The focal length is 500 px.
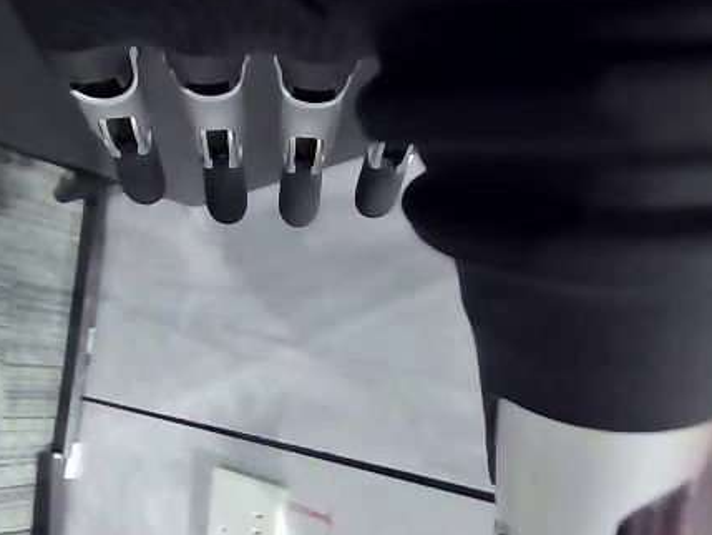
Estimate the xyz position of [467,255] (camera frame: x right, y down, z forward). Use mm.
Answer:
(15, -2, 68)

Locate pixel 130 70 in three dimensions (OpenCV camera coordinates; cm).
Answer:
(-5.0, -4.3, 10.7)

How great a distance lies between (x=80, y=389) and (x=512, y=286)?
61.4 cm

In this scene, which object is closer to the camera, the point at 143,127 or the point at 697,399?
the point at 697,399

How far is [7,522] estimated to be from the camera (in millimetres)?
581

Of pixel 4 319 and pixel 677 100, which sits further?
pixel 4 319

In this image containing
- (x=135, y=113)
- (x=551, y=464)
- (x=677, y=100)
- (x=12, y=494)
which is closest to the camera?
(x=677, y=100)

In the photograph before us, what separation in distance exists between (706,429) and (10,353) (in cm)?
72.7

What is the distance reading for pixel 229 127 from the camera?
0.435 ft

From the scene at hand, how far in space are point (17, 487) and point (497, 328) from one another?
73.9 centimetres

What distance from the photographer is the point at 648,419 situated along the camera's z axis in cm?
7.2

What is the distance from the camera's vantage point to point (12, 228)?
61.7 centimetres

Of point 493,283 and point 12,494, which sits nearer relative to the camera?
point 493,283

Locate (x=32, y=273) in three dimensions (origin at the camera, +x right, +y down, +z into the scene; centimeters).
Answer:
(-43.2, 0.7, 62.9)

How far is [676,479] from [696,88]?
7.1cm

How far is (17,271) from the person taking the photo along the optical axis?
618 mm

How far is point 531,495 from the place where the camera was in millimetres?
93

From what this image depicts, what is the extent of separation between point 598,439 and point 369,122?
0.059 meters

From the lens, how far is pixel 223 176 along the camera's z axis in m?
0.153

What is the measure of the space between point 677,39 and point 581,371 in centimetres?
4.3

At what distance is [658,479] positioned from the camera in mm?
82

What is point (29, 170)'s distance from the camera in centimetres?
63.8

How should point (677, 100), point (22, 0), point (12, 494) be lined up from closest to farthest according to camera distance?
point (677, 100)
point (22, 0)
point (12, 494)
